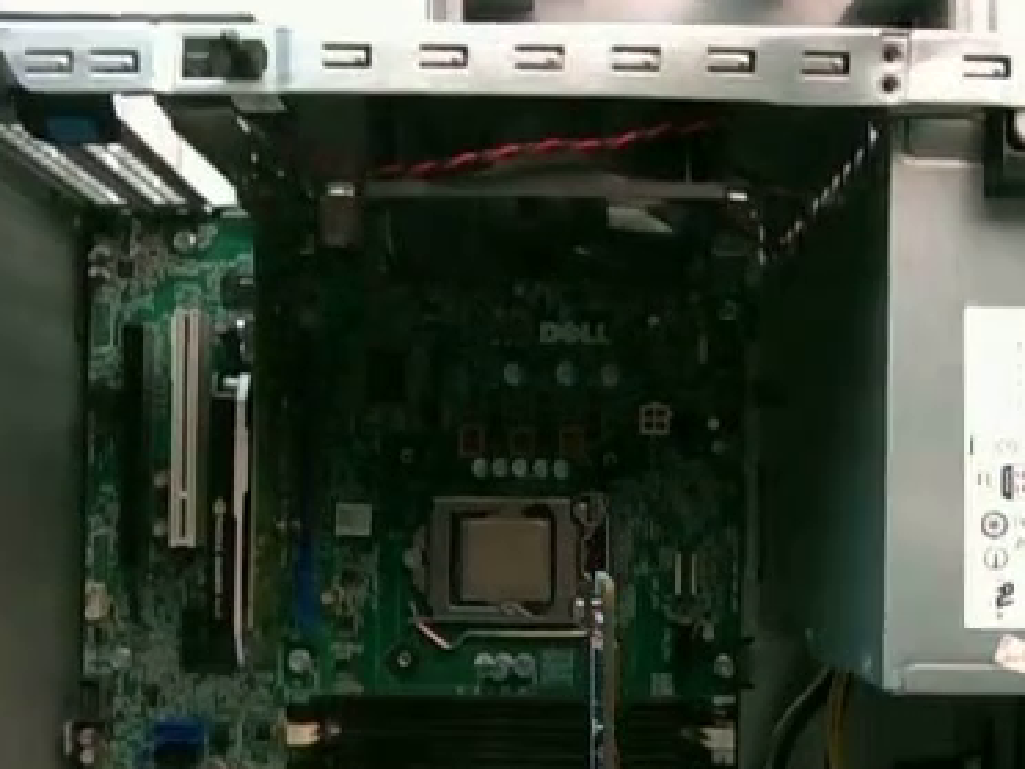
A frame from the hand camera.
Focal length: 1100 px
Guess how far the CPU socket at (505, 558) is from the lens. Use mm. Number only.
397
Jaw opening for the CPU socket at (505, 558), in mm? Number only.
55
